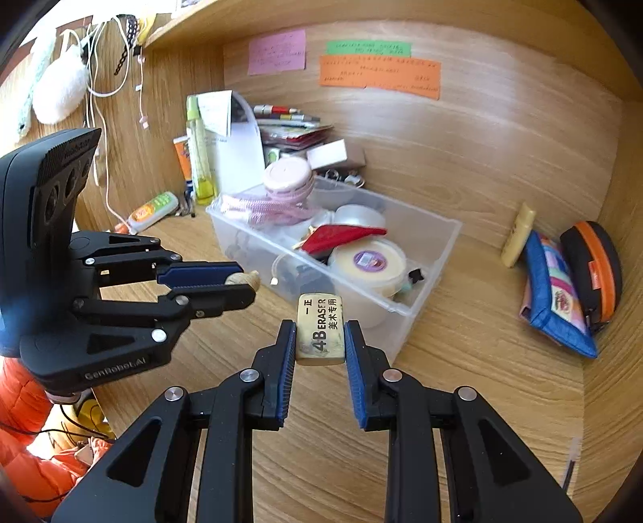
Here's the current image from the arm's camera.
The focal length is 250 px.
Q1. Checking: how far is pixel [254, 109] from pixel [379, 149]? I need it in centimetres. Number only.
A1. 24.9

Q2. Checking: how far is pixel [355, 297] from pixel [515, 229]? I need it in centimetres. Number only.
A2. 29.2

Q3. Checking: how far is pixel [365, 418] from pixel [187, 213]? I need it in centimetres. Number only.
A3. 46.5

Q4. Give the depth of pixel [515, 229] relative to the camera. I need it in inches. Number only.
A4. 10.9

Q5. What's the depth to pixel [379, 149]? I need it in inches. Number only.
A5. 14.9

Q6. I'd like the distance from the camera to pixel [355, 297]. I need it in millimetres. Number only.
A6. 179

